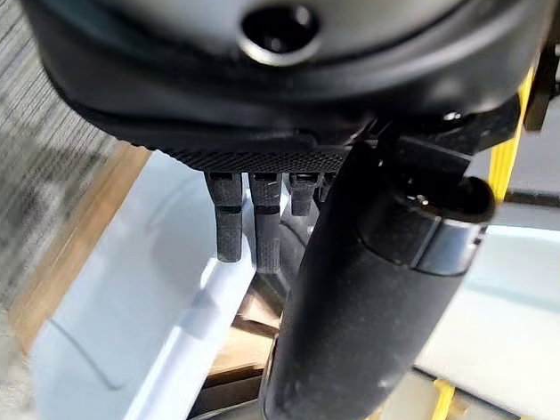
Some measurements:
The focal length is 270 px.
What's the camera depth reading for the spot at pixel (319, 245) in cm? Roughly is fine.

7 cm.

So which is further, the spot at pixel (132, 294) or the spot at pixel (380, 246)?

The spot at pixel (132, 294).

What's the 3D distance the spot at pixel (229, 229) to the spot at pixel (420, 266) in cm? Roughly is fine.

11 cm.

Estimate depth: the spot at pixel (420, 266). Use cm. Roughly is fine.

6 cm.

